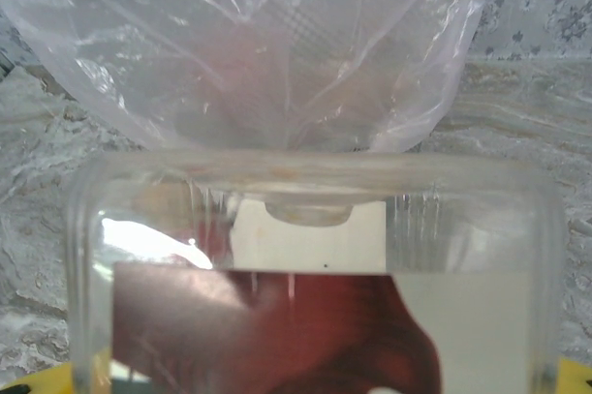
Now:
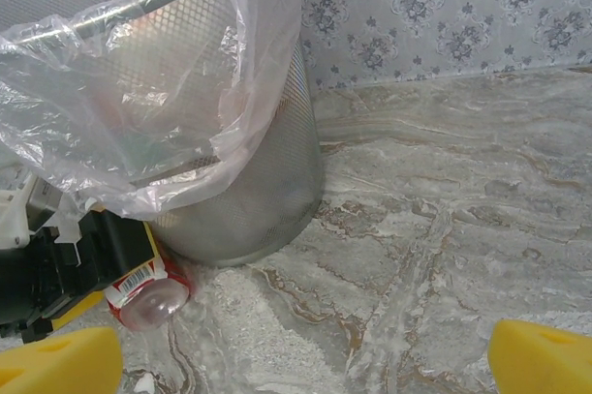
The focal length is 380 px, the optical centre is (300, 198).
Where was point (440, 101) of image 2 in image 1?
[544, 87]
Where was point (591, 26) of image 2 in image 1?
out of view
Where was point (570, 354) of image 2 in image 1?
on the gripper
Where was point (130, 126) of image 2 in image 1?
[297, 107]
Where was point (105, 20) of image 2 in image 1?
out of view
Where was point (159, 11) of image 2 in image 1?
out of view
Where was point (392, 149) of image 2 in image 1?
[491, 140]
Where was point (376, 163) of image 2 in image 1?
[473, 154]
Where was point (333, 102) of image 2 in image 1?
hidden
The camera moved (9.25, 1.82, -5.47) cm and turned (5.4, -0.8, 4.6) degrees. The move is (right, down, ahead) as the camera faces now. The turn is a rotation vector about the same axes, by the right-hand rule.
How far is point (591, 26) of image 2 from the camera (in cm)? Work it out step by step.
Same point in image 1: out of view, so can't triangulate
Estimated depth ≈ 45.5 cm
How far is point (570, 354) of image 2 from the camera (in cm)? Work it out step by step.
Same point in image 1: it moves with the camera, so can't triangulate
Estimated depth ≈ 7.1 cm
